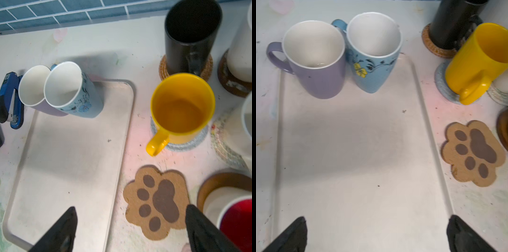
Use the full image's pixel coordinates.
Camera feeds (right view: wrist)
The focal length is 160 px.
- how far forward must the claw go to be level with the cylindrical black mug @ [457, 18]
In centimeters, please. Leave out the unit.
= 31.1
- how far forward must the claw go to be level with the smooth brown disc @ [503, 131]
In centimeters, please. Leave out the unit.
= 22.1
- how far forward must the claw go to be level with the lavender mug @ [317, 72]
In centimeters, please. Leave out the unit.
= 17.7
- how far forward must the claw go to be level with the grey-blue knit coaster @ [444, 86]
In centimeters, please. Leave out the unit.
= 28.1
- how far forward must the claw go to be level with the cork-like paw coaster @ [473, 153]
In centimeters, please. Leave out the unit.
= 18.7
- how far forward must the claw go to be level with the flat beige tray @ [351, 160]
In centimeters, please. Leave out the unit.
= 16.0
